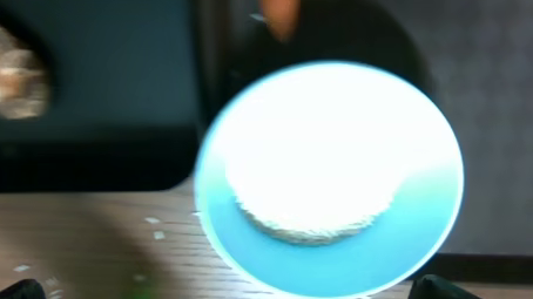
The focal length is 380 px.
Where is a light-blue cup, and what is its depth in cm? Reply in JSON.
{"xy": [349, 269], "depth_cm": 20.5}
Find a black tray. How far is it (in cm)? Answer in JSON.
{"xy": [96, 6], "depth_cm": 20.1}
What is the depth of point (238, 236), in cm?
20.6
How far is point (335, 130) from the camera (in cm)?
20.8
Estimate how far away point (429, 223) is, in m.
0.185
